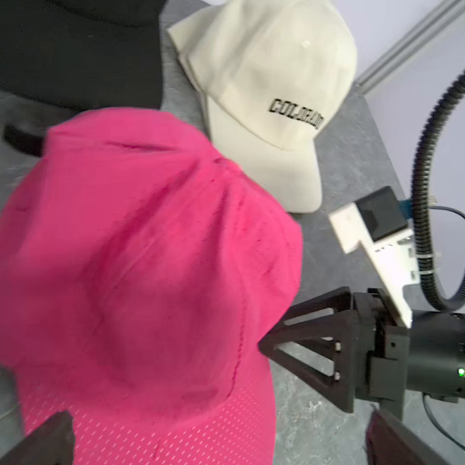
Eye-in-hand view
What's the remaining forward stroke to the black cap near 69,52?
21.2 centimeters
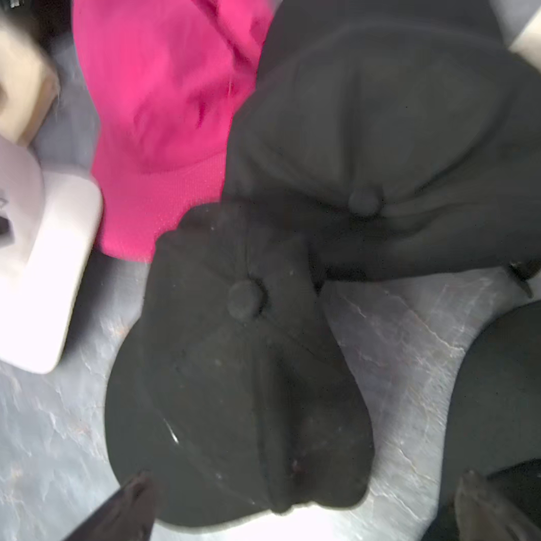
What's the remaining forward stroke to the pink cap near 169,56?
23.2 centimeters
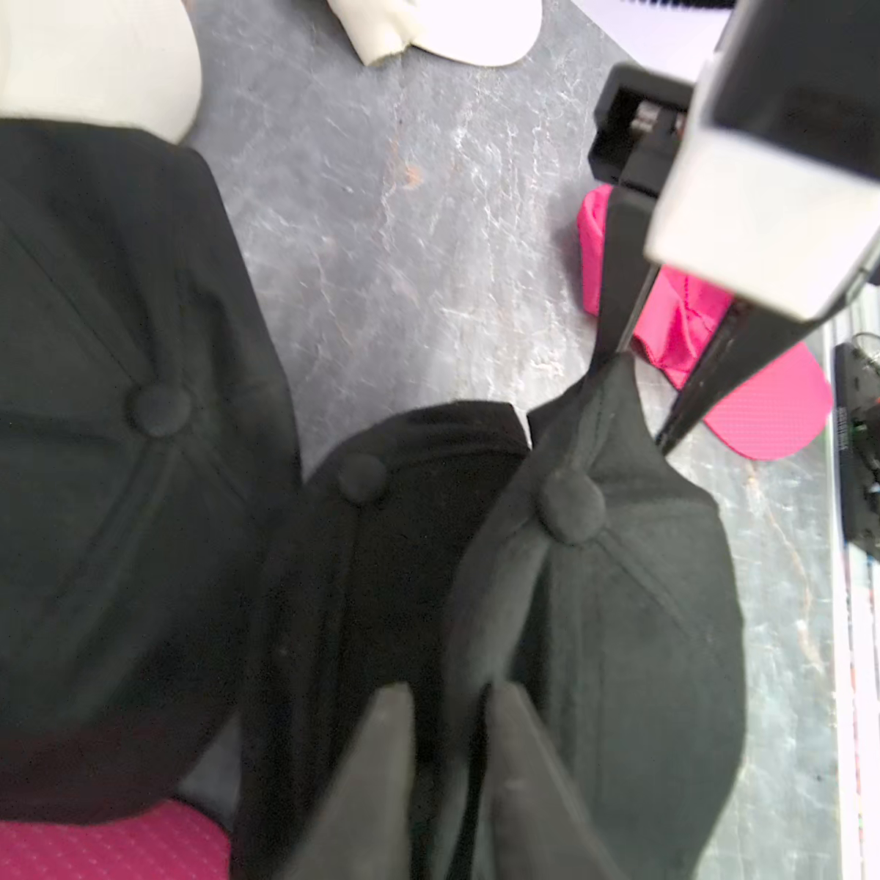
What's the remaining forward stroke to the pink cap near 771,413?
28.4 centimeters
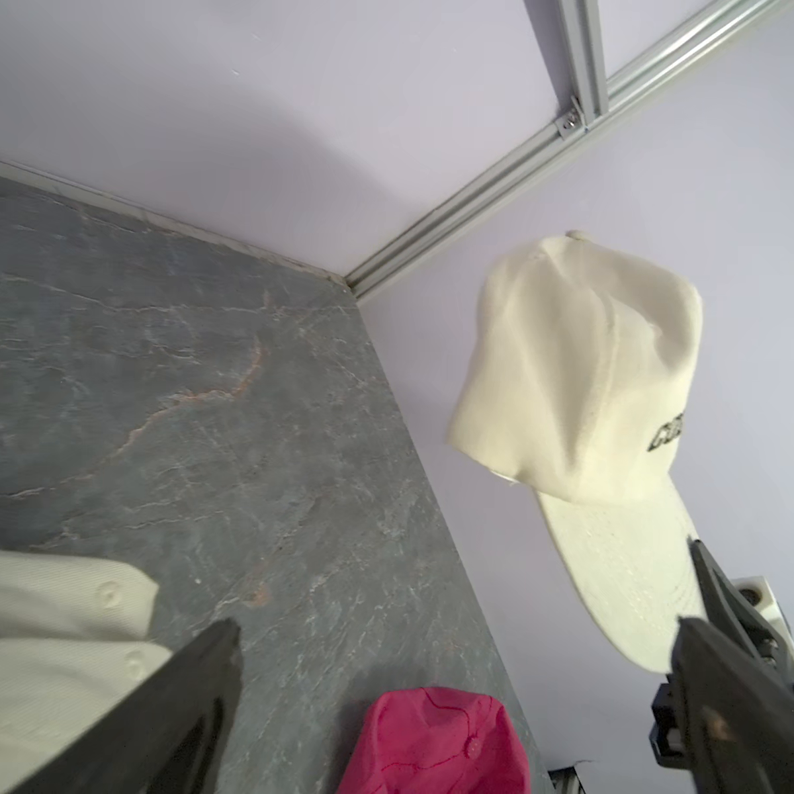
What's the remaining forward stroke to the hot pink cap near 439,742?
13.4 centimeters
